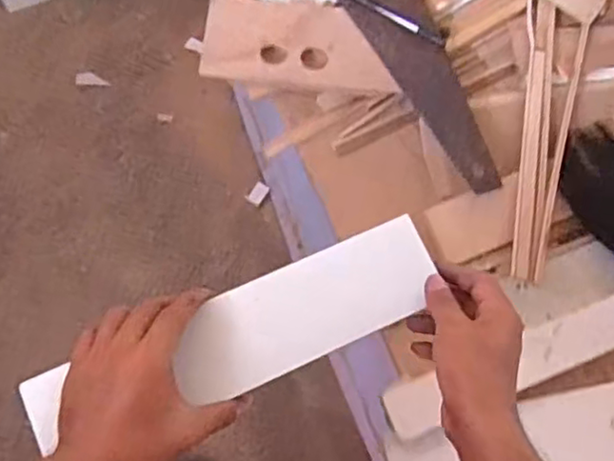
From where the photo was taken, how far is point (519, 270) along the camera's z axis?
0.733 m

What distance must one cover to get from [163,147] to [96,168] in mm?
160

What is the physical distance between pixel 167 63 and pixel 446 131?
38.21 inches

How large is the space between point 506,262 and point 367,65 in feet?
0.959

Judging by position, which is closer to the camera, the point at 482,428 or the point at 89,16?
the point at 482,428

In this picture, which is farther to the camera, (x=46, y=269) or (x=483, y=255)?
(x=46, y=269)

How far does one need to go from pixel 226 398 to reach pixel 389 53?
485 mm

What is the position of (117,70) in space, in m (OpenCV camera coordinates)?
(-0.448, -0.378, 1.579)

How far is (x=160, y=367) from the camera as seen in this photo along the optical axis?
0.475m

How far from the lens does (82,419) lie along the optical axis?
1.527 feet

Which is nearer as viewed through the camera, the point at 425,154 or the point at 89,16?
the point at 425,154

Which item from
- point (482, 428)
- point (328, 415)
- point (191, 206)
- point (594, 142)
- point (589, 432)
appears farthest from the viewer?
point (191, 206)

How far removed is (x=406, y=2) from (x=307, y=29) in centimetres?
13.0

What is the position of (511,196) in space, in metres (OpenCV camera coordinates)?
(0.239, -0.039, 0.764)

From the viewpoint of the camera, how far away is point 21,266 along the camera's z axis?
1.521m

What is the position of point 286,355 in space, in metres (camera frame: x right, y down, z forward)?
(-0.017, 0.100, 0.532)

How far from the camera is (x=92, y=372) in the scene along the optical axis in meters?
0.485

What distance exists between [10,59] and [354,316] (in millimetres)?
1368

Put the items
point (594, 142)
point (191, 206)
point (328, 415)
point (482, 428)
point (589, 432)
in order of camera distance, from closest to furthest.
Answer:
point (482, 428) → point (589, 432) → point (594, 142) → point (328, 415) → point (191, 206)

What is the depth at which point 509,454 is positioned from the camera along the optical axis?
0.430 metres

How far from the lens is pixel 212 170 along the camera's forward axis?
153.3 centimetres

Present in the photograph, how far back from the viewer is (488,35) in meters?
0.848

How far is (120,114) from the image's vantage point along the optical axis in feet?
5.117
